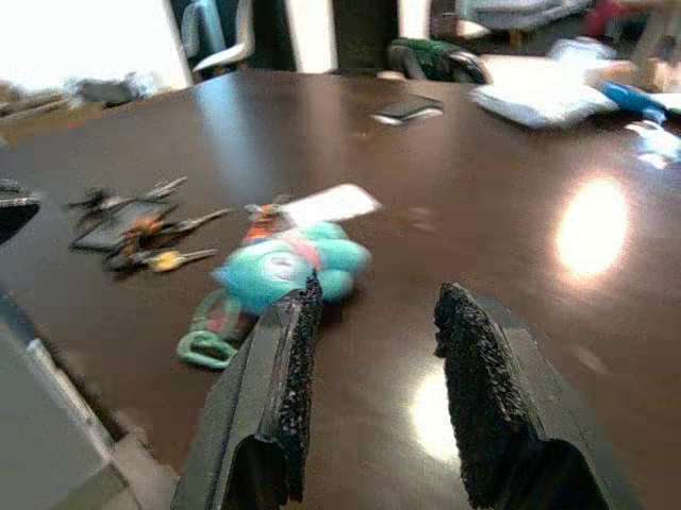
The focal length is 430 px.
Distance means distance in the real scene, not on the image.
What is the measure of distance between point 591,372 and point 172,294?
11.59 inches

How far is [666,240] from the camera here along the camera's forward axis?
1.069 ft

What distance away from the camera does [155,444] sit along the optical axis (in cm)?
23.7

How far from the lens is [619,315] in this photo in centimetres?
27.0

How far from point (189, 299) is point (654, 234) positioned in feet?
1.200

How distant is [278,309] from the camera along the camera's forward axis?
96mm

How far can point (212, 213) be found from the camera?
0.443 metres

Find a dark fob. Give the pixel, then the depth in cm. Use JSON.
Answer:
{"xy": [122, 225], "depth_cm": 43.9}

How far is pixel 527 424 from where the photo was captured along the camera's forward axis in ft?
0.229

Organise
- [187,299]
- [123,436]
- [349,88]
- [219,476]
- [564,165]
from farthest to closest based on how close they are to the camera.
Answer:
[349,88]
[564,165]
[187,299]
[123,436]
[219,476]

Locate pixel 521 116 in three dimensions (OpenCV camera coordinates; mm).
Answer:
(224, -164, 529)

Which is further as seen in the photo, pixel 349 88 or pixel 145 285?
pixel 349 88

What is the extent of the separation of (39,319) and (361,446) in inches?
10.95

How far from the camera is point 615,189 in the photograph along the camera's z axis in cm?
39.7

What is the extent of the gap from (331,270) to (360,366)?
2.73 inches

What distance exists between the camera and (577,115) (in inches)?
20.35

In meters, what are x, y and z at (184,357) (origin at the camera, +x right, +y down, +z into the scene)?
(-0.101, 0.071, 0.282)

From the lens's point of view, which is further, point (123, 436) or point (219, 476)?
point (123, 436)
